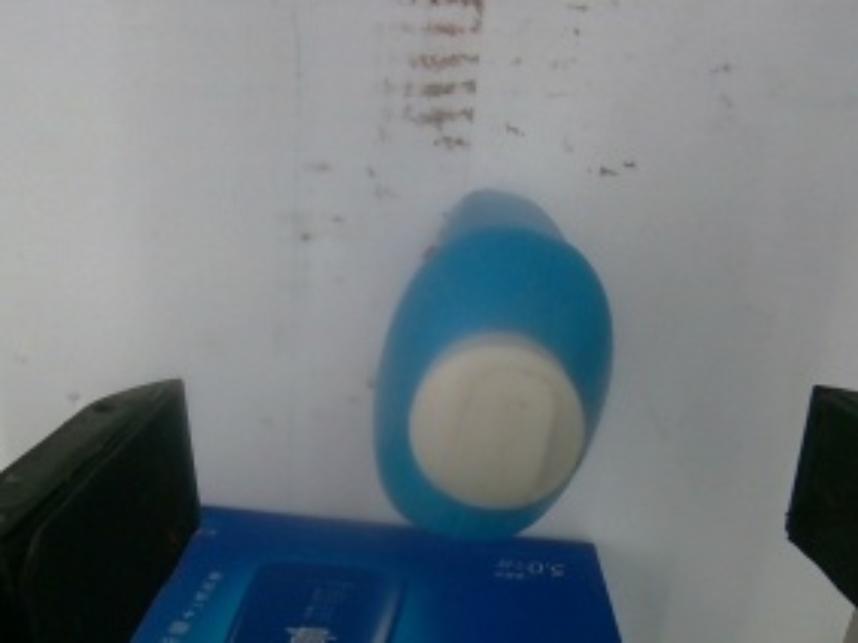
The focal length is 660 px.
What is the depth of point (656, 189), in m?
0.293
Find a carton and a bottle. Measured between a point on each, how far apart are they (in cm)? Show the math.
Carton: at (389, 638), depth ≈ 26.6 cm
Bottle: at (495, 380), depth ≈ 11.7 cm
Offset across the image ≈ 11.1 cm
Depth offset = 26.6 - 11.7 = 14.9 cm
Distance = √(offset across the image² + depth offset²) = √(11.1² + 14.9²) = 18.6 cm
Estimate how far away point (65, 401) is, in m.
0.334
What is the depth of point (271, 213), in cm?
30.2
